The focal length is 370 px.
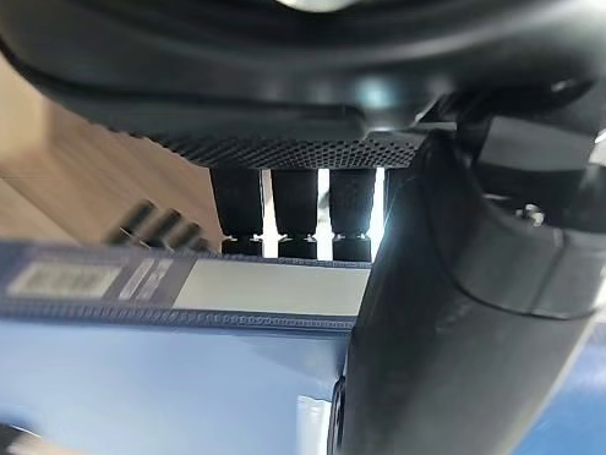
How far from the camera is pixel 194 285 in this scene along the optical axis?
0.365ft

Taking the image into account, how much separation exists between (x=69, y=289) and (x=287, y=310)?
64 mm

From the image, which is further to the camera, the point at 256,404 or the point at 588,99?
the point at 256,404

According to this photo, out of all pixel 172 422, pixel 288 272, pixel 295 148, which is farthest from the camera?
pixel 172 422

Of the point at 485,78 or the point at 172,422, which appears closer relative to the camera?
the point at 485,78

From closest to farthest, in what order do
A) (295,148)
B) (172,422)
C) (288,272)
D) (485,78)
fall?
(485,78)
(295,148)
(288,272)
(172,422)

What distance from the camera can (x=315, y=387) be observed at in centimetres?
10.6

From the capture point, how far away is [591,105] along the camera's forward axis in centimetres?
4.8

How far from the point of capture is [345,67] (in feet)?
0.158

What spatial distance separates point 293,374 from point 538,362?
6.7 cm

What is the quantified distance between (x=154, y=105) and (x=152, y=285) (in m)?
0.069

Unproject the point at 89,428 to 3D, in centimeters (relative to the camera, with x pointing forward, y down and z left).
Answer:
(15.3, 8.1, 8.5)

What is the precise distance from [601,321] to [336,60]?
108 mm

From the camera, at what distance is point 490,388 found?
5.8 cm

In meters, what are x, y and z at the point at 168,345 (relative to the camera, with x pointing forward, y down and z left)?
(0.106, 0.033, 0.037)

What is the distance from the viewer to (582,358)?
0.096 m

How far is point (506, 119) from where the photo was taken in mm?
49

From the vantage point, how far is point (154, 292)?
110 mm

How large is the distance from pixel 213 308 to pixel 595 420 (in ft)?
0.400

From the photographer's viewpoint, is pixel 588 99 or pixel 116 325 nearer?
pixel 588 99

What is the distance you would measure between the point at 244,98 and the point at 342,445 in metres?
0.080

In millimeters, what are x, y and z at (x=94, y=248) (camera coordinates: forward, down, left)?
(126, 7, 67)

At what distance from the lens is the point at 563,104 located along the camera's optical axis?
48 mm
